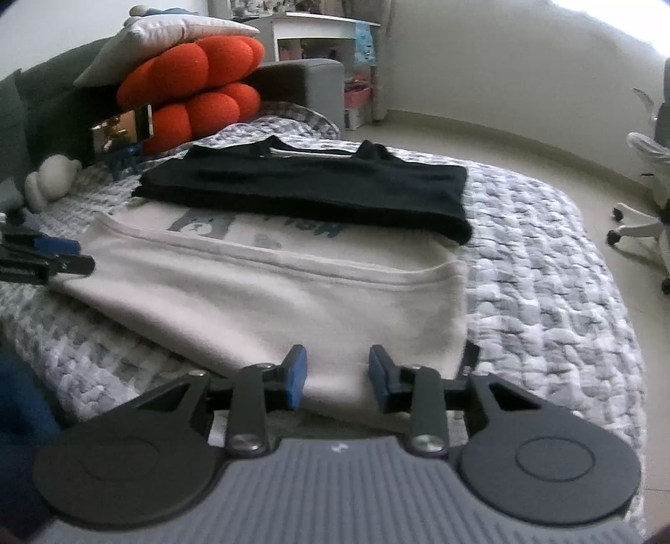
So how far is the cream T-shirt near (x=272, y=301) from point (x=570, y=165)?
~219.2 cm
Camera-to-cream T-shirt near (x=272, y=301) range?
~20.5 cm
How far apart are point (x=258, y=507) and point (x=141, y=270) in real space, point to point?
~25.7 cm
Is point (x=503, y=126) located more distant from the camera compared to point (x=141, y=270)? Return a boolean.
true
